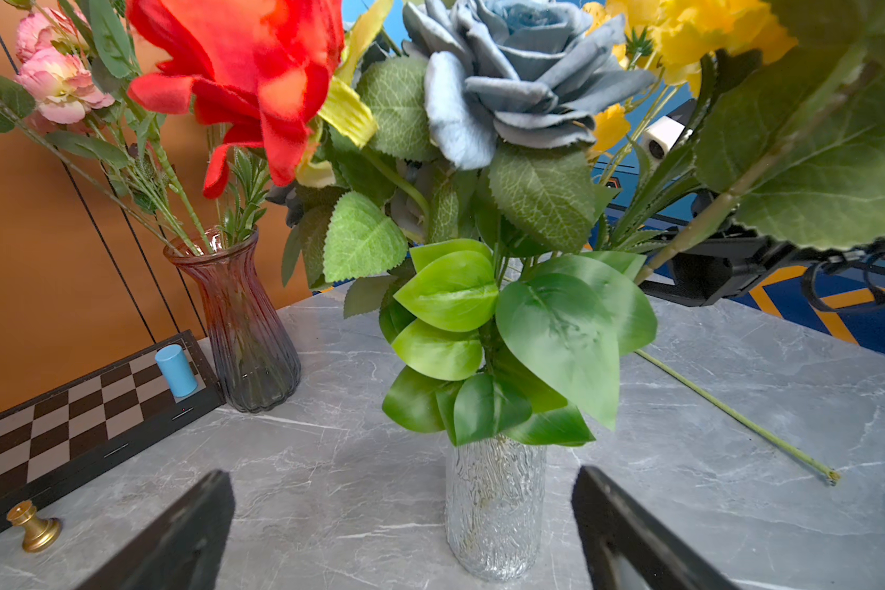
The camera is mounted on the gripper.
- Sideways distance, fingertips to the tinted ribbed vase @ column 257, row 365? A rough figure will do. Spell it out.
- Nineteen centimetres left.
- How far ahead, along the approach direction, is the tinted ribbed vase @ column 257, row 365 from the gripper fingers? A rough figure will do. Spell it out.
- Thirty centimetres.
